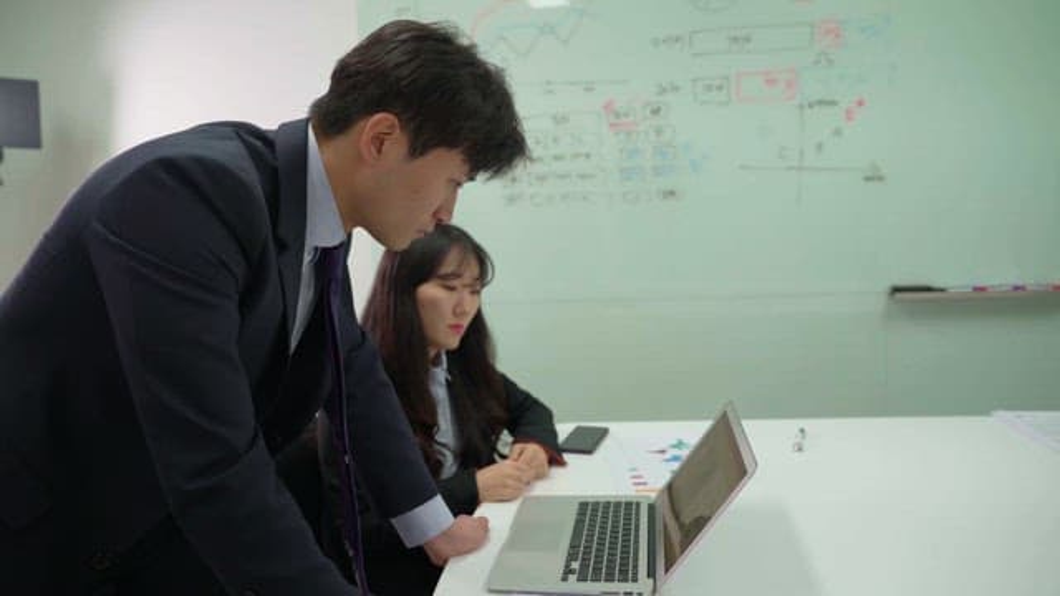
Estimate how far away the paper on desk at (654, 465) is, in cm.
159.5
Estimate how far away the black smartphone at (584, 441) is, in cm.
172.3
